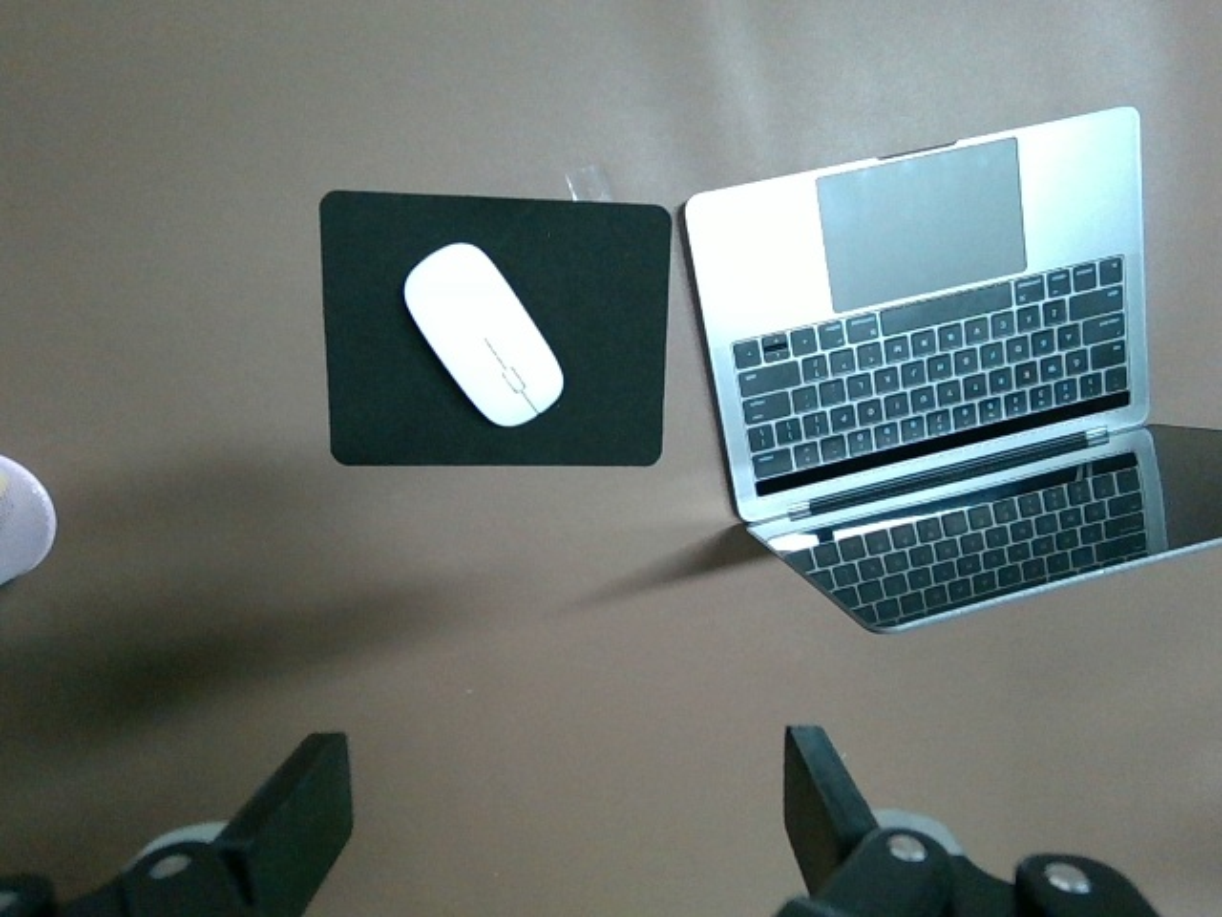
Determine the physical width of the laptop. I'd say 30.0cm.
